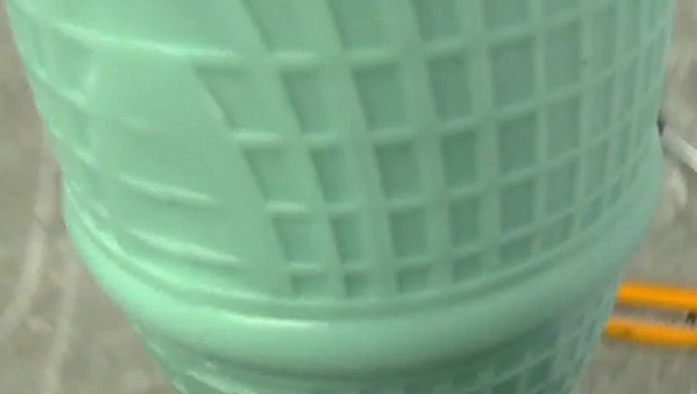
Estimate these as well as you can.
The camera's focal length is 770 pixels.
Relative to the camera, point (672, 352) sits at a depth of 14.9 in.
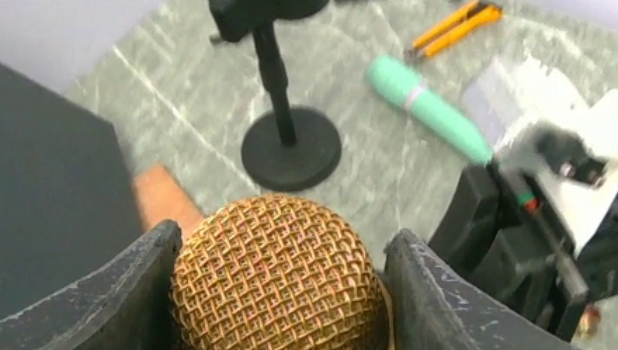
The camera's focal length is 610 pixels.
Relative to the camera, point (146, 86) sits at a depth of 29.7 in.
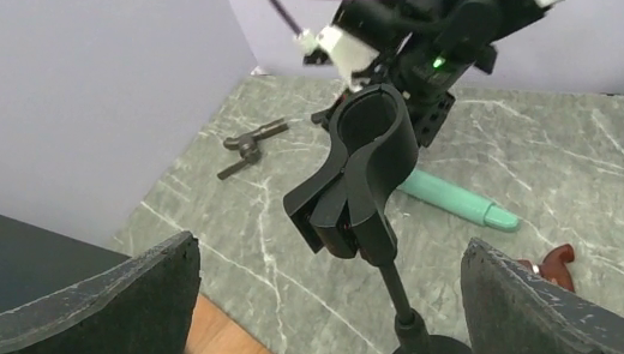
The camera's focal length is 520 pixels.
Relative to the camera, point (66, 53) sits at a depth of 27.9 in.
